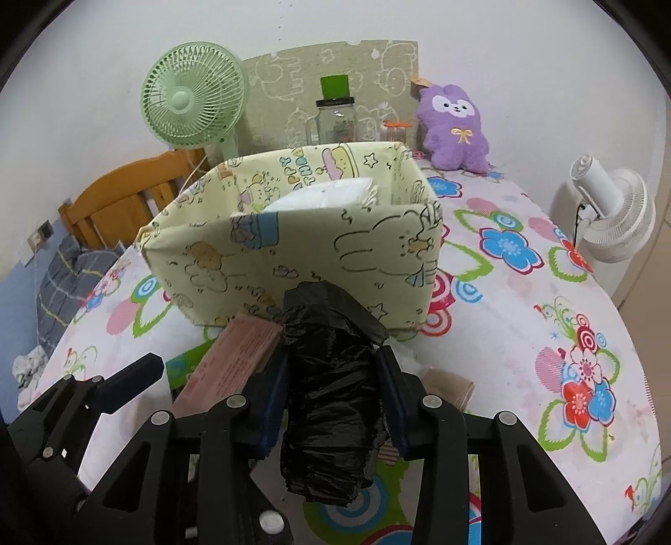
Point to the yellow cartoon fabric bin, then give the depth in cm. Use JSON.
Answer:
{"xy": [294, 256], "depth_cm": 13.6}

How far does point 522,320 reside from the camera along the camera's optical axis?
6.61 inches

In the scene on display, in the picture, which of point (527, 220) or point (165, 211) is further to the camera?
point (527, 220)

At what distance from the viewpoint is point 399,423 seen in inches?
2.76

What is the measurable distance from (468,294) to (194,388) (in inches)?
8.41

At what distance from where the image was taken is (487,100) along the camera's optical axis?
40.3 cm

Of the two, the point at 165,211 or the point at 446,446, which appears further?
the point at 165,211

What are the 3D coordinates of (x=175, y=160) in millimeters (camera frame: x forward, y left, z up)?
(545, 428, 343)

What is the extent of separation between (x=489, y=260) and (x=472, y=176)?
0.849 feet

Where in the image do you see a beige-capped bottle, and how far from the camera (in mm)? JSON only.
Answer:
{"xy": [447, 384], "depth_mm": 125}

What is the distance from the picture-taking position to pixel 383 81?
1.398ft

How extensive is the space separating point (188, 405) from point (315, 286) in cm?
10.2

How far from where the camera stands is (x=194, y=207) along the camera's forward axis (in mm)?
196

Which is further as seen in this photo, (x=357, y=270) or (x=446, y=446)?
(x=357, y=270)

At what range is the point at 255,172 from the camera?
24.6cm

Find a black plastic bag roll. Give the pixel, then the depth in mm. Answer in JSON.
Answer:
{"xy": [331, 386], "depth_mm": 97}

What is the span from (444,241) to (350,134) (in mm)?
285

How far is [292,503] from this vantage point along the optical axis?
0.336 feet

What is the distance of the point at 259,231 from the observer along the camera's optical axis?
4.91 inches

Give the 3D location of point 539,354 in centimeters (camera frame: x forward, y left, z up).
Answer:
(14.3, -15.4, -5.0)
